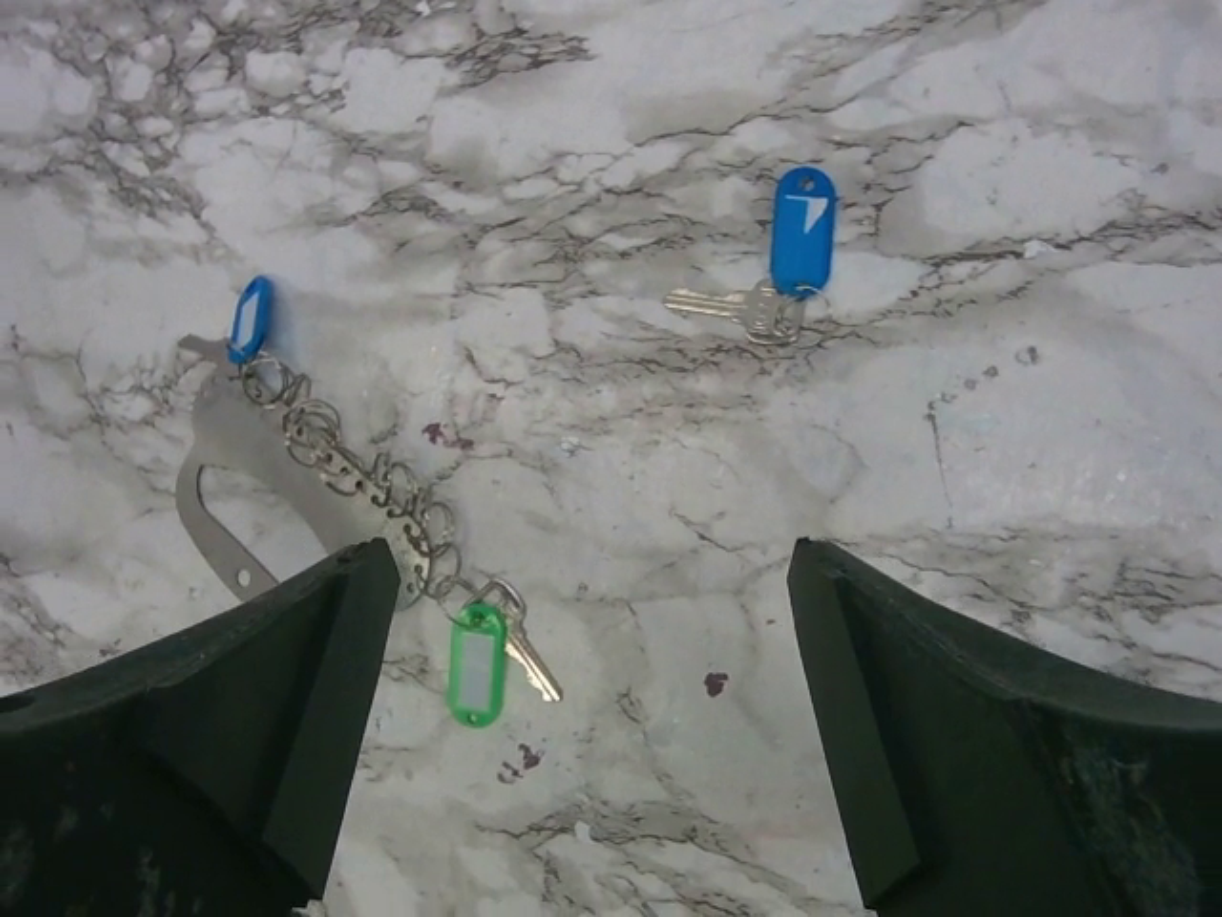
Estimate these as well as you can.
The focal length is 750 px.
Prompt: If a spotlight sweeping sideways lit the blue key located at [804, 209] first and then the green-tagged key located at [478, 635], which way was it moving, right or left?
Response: Left.

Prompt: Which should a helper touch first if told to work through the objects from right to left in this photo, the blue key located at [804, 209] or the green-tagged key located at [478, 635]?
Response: The blue key.

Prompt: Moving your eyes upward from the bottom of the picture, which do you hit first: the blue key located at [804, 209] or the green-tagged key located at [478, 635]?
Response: The green-tagged key.

